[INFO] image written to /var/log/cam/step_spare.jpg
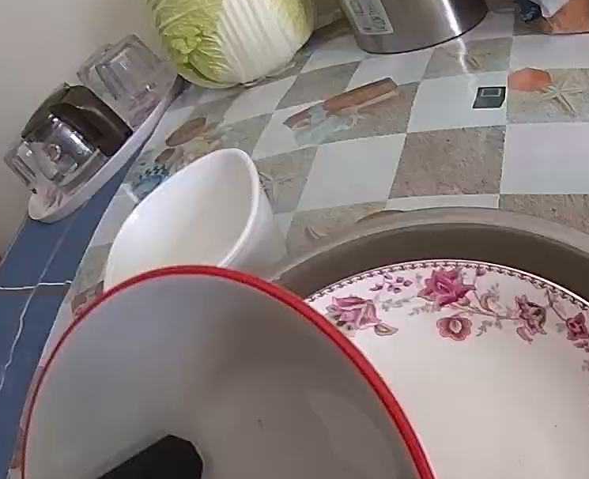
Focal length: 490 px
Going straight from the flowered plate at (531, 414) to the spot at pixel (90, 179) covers 21.0 inches.
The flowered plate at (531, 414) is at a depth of 5.8 inches.
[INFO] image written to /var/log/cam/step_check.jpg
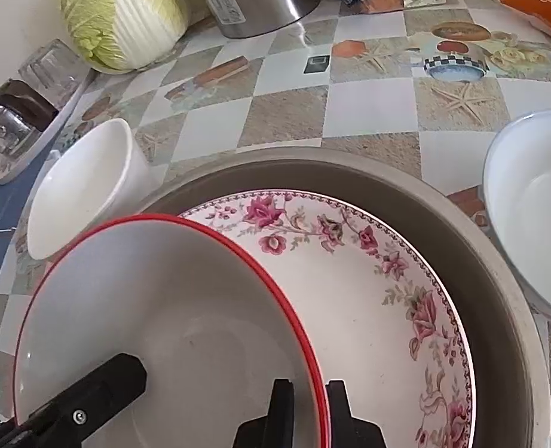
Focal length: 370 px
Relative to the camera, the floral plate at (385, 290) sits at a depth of 5.5 inches.
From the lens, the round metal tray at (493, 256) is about 4.5 inches away.
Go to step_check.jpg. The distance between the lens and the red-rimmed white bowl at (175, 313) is 5.6 inches.
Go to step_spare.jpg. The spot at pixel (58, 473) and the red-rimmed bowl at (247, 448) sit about 2.4 inches from each other.
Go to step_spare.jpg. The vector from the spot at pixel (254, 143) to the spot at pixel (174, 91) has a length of 9.5 inches.
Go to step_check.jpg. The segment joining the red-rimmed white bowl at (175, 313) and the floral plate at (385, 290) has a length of 3.4 inches.
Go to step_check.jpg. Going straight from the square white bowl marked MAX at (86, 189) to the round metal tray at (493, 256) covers 12.0 inches.
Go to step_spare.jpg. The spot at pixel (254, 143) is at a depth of 16.2 inches.
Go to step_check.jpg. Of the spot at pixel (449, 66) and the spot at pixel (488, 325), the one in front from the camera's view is the spot at pixel (488, 325).
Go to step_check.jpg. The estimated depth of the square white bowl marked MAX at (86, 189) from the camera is 11.6 inches.
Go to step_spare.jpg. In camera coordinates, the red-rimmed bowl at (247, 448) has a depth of 5.4 inches.
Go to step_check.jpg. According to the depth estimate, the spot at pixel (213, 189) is 7.2 inches from the camera.
